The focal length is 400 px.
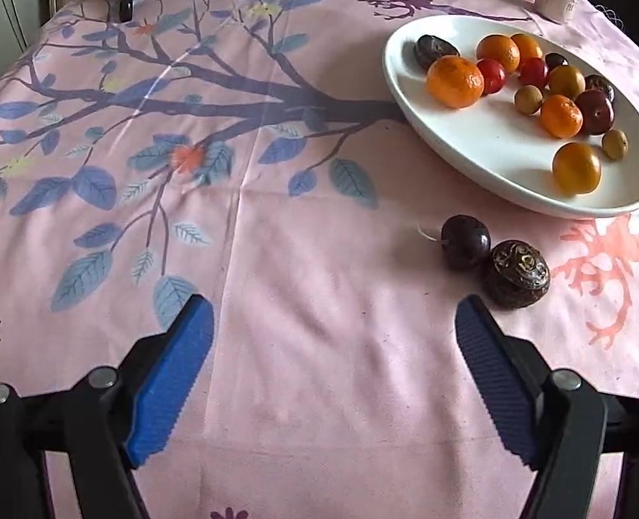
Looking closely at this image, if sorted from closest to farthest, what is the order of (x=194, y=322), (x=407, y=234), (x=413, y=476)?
(x=194, y=322)
(x=413, y=476)
(x=407, y=234)

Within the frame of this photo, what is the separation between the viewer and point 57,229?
0.212 metres

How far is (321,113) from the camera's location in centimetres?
27.6

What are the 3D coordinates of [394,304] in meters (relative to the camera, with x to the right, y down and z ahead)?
(0.038, 0.024, 0.203)

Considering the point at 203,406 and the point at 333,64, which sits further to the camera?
the point at 333,64

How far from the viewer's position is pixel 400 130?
270 millimetres

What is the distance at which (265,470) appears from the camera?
0.155 meters

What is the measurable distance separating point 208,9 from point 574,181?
403 mm

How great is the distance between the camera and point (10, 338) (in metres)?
0.171

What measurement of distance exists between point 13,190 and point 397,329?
0.275 meters

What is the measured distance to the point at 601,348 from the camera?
0.619ft

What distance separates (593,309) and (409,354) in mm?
124

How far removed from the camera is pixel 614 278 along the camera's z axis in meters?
0.213

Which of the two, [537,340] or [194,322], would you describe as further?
[537,340]

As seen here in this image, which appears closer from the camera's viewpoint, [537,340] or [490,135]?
[537,340]

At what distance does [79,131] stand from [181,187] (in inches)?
4.66

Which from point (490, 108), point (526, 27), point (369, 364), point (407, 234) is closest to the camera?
point (369, 364)

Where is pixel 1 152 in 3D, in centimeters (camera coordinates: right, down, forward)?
(-26.7, -7.5, 24.3)

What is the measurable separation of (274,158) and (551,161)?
206 millimetres

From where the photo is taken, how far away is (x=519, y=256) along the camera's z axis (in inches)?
7.72

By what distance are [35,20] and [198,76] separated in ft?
4.402

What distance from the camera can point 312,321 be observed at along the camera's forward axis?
0.640ft

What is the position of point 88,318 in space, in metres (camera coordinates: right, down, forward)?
(-0.122, 0.036, 0.185)
